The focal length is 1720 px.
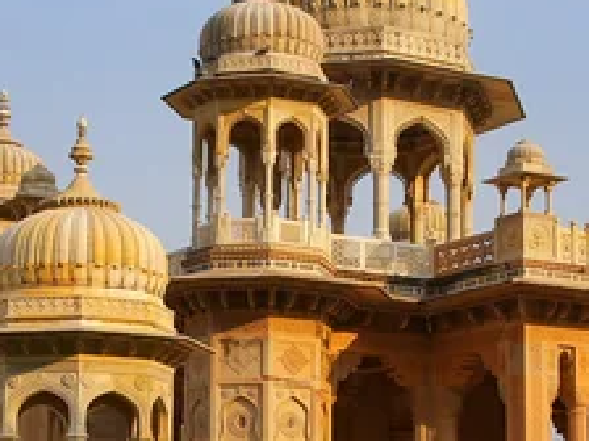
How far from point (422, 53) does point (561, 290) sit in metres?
5.80

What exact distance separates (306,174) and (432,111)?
4.02 m

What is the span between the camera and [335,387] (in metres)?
24.8

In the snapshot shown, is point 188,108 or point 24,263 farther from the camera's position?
point 188,108

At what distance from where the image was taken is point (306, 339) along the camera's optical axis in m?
22.8

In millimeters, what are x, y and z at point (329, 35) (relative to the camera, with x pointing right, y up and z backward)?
(549, 2860, -26756)

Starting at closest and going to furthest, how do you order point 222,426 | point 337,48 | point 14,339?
point 14,339, point 222,426, point 337,48

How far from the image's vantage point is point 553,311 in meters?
22.8

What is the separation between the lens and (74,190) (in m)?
17.1

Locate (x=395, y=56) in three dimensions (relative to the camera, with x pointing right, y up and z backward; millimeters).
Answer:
(1542, 2498, -26342)

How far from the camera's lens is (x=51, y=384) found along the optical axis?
635 inches

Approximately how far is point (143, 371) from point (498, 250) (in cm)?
795

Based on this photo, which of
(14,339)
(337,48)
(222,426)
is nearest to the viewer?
(14,339)

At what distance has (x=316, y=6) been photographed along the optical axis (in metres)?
27.1

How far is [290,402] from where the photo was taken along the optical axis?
2249 centimetres

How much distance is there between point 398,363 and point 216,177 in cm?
369

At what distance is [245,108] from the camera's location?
23650 millimetres

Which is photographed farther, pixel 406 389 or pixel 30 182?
pixel 30 182

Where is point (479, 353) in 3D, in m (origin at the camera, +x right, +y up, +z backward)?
(2.53, -1.81, -23.43)

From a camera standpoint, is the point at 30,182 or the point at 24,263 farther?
the point at 30,182

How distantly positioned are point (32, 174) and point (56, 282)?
1317cm

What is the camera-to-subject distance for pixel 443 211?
100 ft

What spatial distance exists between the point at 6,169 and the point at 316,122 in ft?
29.5
